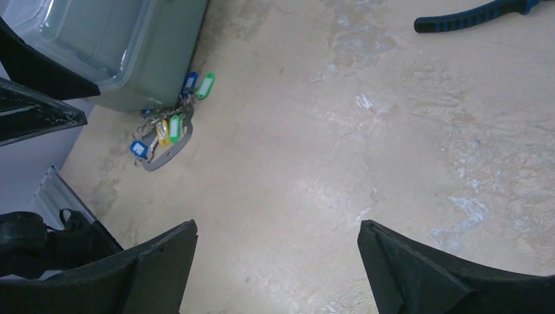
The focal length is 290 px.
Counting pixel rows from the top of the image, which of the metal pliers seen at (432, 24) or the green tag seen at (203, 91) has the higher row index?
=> the green tag
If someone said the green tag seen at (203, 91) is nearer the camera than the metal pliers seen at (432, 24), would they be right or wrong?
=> wrong
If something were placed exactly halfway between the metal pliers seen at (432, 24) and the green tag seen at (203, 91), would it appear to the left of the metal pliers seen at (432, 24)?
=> yes
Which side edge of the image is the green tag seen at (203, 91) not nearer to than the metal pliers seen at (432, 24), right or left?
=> right
